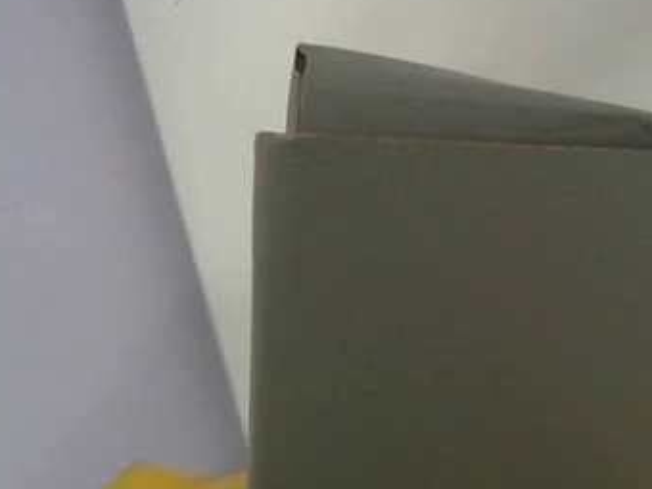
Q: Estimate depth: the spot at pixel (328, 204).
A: The depth is 6.3 cm.
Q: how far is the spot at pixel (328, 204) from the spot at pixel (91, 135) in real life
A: 75.1 cm or so.
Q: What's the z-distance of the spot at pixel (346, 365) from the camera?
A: About 6.5 cm from the camera.
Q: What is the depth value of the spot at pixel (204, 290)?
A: Around 79.6 cm.
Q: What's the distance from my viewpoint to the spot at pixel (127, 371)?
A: Maybe 75.1 cm.
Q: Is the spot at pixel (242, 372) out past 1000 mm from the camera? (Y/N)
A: N
